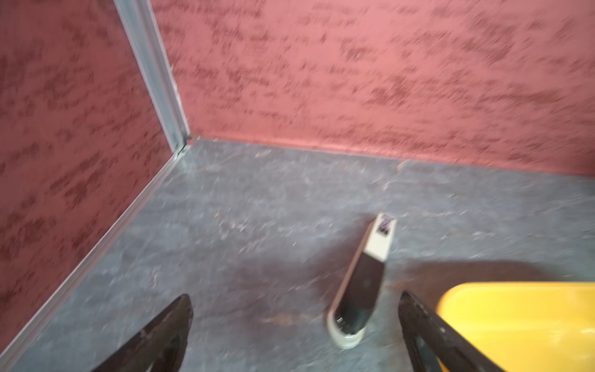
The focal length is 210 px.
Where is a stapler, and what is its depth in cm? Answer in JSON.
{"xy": [360, 290], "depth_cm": 18.2}
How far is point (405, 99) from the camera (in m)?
0.39
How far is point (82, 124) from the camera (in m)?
0.28
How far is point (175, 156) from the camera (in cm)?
46.9
